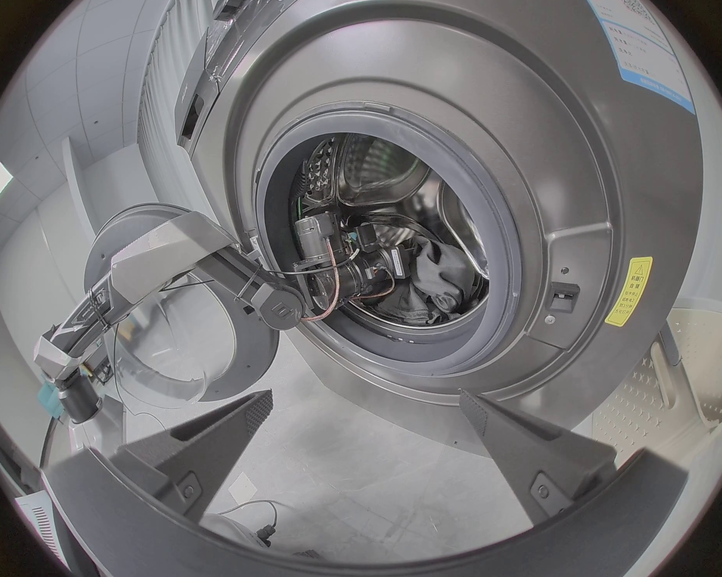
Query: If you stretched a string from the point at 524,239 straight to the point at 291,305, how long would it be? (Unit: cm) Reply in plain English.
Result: The actual distance between the point at 524,239 and the point at 291,305 is close to 23.5 cm.
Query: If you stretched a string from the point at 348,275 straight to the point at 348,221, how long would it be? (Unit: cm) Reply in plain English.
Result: The actual distance between the point at 348,275 and the point at 348,221 is close to 34.4 cm.
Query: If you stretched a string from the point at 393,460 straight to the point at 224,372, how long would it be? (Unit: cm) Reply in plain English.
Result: The actual distance between the point at 393,460 and the point at 224,372 is close to 44.0 cm.
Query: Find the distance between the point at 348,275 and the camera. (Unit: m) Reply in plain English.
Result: The z-distance from the camera to the point at 348,275 is 0.252 m.
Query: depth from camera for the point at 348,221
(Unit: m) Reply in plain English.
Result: The z-distance from the camera to the point at 348,221 is 0.549 m.
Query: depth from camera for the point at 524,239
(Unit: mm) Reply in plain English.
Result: In this image, the depth of the point at 524,239 is roughly 103 mm.
